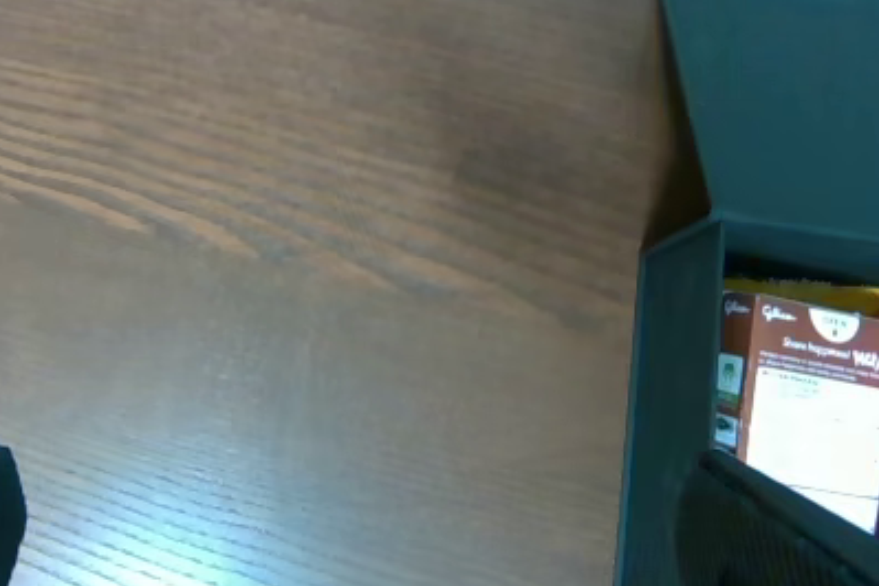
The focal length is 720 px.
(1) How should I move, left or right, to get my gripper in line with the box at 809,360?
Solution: Right.
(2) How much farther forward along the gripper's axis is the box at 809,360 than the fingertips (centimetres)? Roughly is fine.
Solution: 17 cm.
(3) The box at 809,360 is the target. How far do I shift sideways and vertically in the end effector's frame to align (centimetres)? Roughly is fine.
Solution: 19 cm right / 10 cm down.
